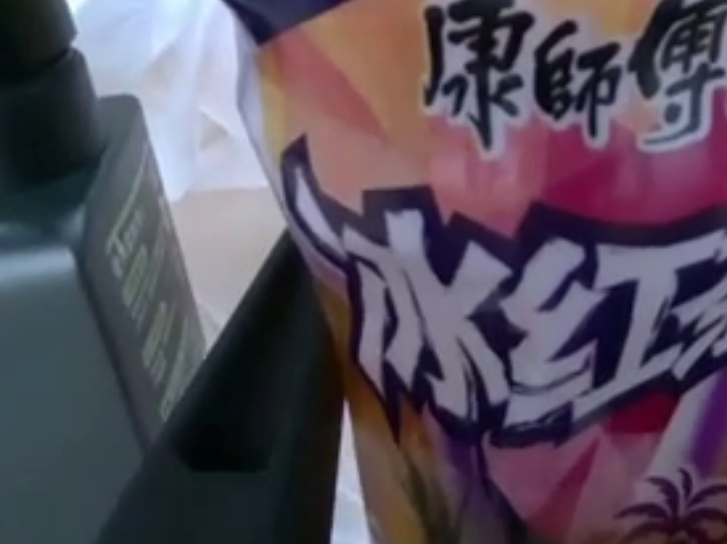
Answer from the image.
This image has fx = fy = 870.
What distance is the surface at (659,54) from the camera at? Approx. 6.2cm
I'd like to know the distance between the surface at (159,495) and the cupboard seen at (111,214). No cupboard visible
